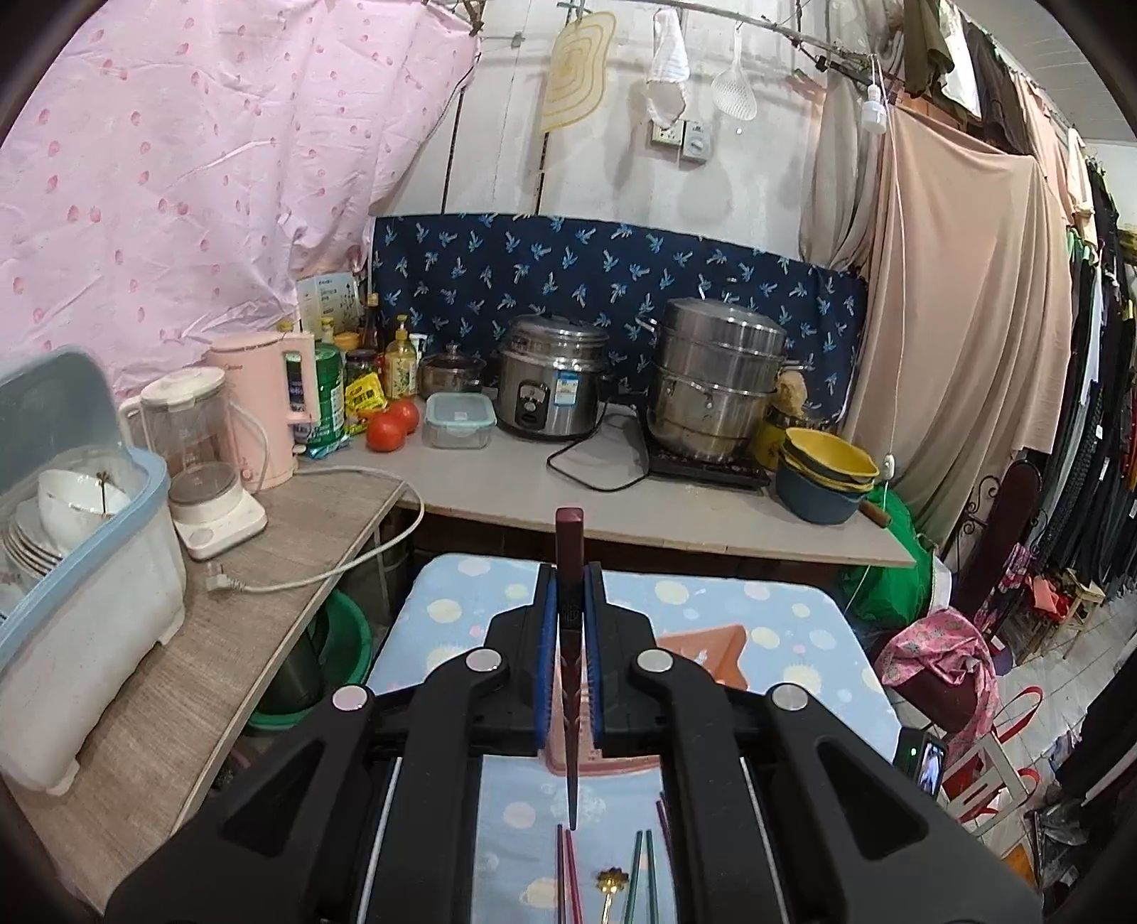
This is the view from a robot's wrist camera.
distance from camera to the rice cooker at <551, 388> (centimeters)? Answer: ~92.4 cm.
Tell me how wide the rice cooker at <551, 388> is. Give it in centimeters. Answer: ~22.9 cm.
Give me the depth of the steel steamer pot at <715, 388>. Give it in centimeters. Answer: ~81.6 cm.
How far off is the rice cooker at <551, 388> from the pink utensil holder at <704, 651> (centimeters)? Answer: ~65.9 cm.
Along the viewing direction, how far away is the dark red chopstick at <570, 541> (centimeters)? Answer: ~10.7 cm.
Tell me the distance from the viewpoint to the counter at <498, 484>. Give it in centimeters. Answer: ~79.8 cm.
